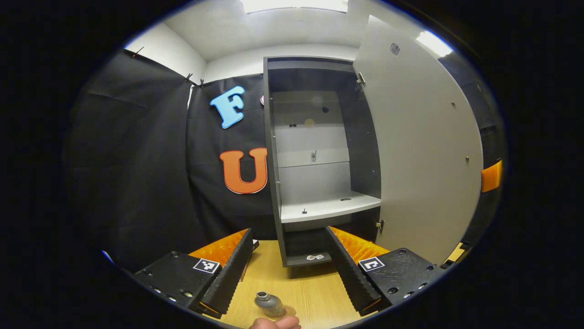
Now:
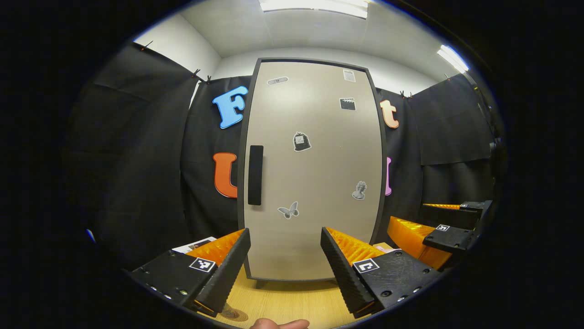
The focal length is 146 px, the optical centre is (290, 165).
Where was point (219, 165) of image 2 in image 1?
[227, 164]
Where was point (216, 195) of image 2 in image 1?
[228, 193]
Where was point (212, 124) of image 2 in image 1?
[213, 125]
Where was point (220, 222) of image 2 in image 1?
[235, 219]
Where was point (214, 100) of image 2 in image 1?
[212, 102]
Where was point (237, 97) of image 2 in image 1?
[235, 96]
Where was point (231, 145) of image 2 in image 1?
[237, 143]
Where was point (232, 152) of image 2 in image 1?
[238, 149]
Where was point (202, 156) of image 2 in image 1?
[208, 157]
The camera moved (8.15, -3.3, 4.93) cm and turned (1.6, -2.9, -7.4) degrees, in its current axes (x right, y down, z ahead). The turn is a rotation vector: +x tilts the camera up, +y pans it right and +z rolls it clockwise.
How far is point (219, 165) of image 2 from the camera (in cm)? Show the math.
Same point in image 1: (227, 164)
Lens distortion: too large to triangulate
Estimated depth: about 76.2 cm
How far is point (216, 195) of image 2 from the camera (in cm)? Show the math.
Same point in image 1: (228, 193)
Lens distortion: too large to triangulate
Estimated depth: about 74.4 cm
